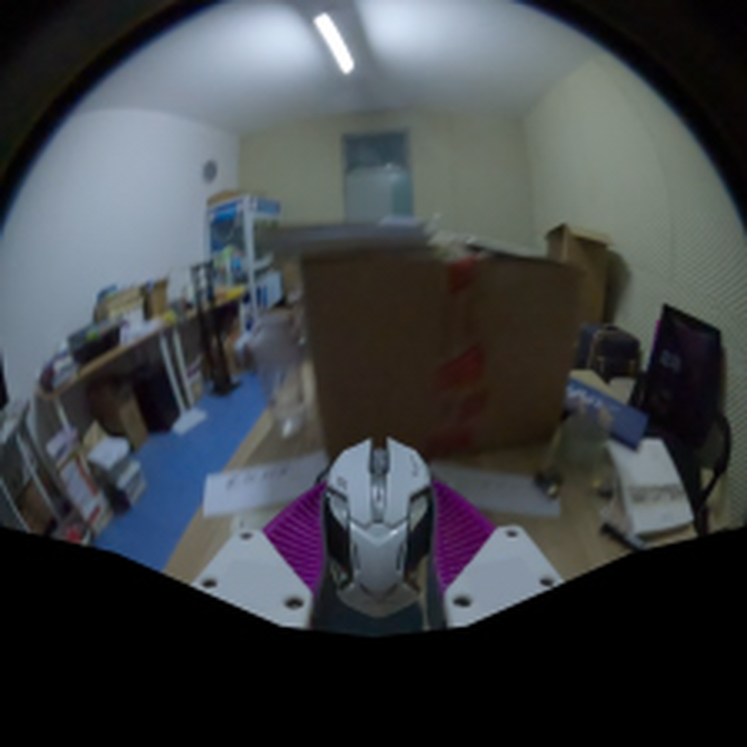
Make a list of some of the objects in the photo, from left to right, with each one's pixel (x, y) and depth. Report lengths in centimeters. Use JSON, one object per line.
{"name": "cardboard box", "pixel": [155, 295], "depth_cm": 179.2}
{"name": "black metal stand", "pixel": [211, 341], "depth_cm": 215.8}
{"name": "white paper sheet", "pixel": [268, 485], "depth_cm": 40.9}
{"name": "clear plastic bottle", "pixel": [275, 345], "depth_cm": 46.4}
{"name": "cardboard box", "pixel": [421, 351], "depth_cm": 36.9}
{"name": "white paper sheet", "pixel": [488, 491], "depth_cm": 37.5}
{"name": "cardboard box", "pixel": [588, 251], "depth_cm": 150.0}

